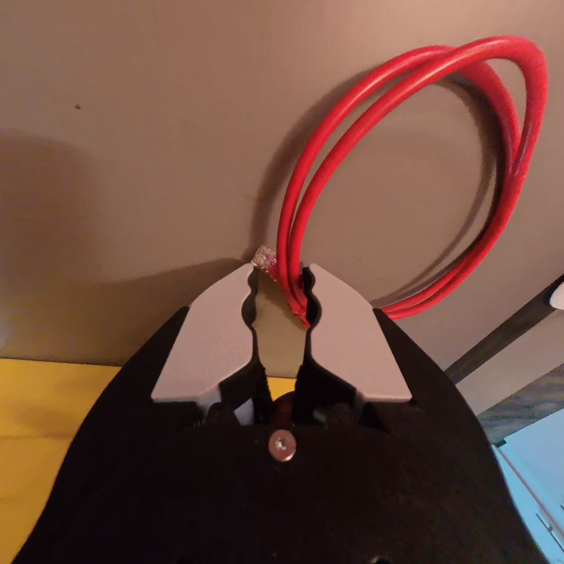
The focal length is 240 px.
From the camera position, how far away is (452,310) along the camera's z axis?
0.679 ft

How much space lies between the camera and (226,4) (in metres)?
0.080

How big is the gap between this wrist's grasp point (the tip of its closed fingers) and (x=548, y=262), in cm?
21.6

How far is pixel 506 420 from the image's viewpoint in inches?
117.60

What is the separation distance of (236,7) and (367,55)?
5.1cm

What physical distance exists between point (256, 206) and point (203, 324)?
0.223 feet

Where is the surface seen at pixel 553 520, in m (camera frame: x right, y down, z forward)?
(3.366, 2.962, 2.933)

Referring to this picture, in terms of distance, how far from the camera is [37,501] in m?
0.109

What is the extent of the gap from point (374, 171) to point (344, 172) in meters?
0.016

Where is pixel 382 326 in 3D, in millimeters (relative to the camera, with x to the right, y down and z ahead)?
(37, 16, 86)

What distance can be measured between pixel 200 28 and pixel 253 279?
0.308 feet

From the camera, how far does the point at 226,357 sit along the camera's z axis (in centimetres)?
7.4

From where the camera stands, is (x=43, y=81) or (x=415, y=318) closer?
(x=43, y=81)

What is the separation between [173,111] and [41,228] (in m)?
0.085

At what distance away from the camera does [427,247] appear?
0.522 feet

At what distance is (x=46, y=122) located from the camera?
90 mm

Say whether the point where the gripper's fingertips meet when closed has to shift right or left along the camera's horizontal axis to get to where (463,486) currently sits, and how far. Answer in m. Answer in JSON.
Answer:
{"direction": "right", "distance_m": 0.036}

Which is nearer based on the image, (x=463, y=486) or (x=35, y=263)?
(x=463, y=486)

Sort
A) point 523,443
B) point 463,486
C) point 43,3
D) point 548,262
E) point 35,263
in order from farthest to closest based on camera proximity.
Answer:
point 523,443 > point 548,262 > point 35,263 > point 43,3 > point 463,486

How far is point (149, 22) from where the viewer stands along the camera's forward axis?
0.260 feet

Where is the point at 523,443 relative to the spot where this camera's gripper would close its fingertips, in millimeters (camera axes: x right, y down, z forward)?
(3371, 2261, 3152)

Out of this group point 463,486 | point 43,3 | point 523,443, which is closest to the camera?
point 463,486

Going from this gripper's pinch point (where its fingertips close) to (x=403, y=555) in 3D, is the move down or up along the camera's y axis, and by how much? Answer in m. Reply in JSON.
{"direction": "down", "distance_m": 0.051}

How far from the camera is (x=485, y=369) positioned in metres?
0.294

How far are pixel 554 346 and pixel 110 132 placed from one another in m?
0.461

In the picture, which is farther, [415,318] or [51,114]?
[415,318]

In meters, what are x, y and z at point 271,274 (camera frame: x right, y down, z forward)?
(-0.006, -0.005, 0.139)
